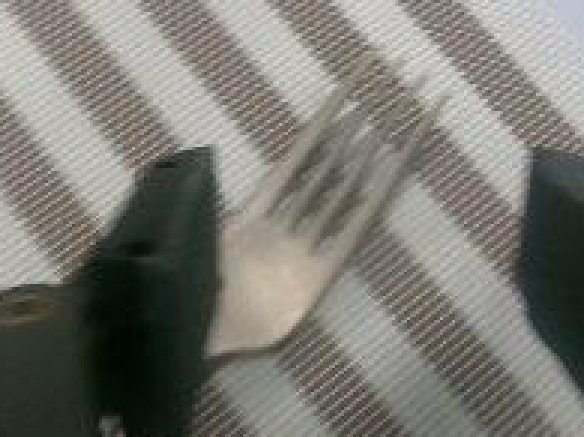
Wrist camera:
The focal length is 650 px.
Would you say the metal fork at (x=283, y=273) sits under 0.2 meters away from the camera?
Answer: Yes.
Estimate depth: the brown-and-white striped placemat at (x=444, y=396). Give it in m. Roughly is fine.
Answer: About 0.12 meters.
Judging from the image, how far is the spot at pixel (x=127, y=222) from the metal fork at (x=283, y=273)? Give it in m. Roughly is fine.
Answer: About 0.05 meters.
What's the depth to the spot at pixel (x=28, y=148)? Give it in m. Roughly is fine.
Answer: About 0.13 meters.
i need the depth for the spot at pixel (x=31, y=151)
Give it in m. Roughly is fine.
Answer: About 0.13 meters.
